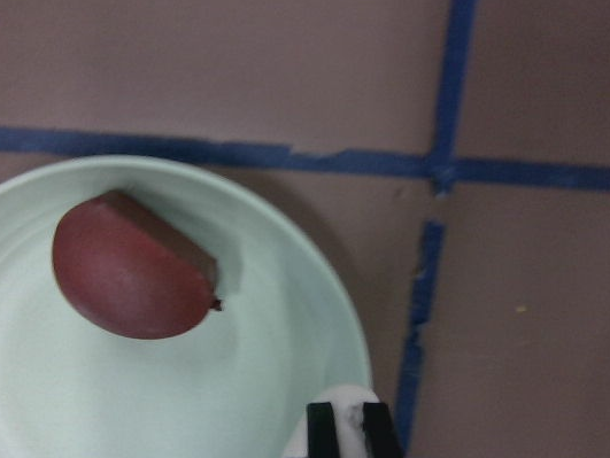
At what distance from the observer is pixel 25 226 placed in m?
0.217

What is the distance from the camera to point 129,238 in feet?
0.617

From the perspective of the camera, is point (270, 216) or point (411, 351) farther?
point (411, 351)

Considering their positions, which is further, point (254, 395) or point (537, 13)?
point (254, 395)

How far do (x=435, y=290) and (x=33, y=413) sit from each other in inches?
7.40

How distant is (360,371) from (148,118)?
134 mm

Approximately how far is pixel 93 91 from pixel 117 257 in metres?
0.076

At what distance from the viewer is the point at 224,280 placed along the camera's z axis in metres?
0.227

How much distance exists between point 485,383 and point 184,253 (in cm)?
14.8

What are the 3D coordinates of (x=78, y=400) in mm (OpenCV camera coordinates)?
(-102, 77, 236)

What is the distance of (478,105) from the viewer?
0.720 ft

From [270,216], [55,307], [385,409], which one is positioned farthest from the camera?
[55,307]

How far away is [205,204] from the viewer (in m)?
0.216

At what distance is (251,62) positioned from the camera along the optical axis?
0.217m

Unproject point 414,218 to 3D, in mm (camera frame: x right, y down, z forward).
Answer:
(47, -4, 228)

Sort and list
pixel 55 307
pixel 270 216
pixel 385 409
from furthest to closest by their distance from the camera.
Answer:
pixel 55 307, pixel 270 216, pixel 385 409

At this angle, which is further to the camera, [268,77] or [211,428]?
[211,428]

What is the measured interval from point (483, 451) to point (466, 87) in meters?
0.165

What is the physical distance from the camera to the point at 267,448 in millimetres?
237

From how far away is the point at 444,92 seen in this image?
21.9 cm

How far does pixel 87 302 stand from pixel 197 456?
0.316ft

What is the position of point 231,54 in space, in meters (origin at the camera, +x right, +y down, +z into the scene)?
(-0.029, -0.070, 0.216)

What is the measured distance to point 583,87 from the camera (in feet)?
0.717
